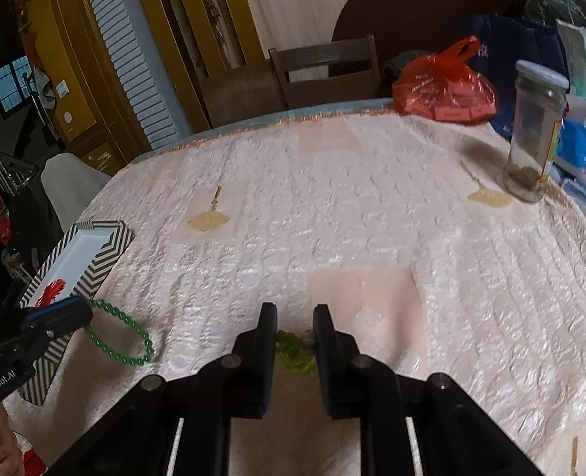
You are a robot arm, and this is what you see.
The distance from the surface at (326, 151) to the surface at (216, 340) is thirty-three centimetres.
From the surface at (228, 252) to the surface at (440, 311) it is twenty-three centimetres.
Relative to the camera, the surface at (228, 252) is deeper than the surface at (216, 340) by eight centimetres.
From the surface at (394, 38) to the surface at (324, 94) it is thirty-eight centimetres.
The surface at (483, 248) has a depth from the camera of twenty-one centimetres.
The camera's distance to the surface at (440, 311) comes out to nineteen centimetres.
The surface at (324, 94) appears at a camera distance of eighty-five centimetres.
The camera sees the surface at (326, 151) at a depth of forty-one centimetres.
